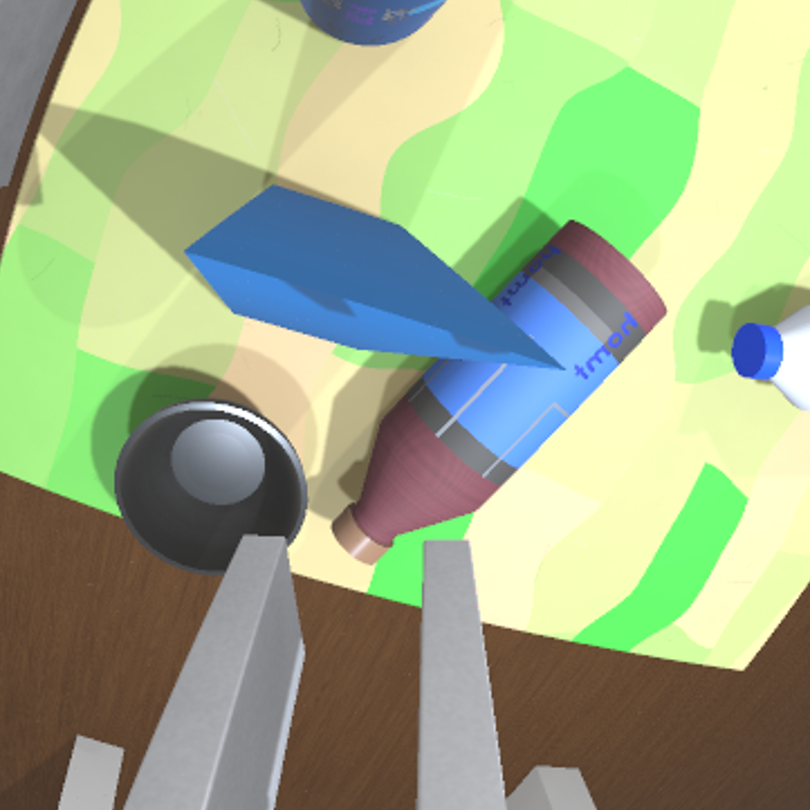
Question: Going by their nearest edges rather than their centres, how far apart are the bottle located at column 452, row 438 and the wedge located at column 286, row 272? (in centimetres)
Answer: 2.8

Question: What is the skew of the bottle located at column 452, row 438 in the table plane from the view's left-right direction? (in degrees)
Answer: 48

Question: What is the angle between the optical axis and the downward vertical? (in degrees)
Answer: 23

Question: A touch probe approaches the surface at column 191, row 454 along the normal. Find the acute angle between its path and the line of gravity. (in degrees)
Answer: 0

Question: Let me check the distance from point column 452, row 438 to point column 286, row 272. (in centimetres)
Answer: 18.4

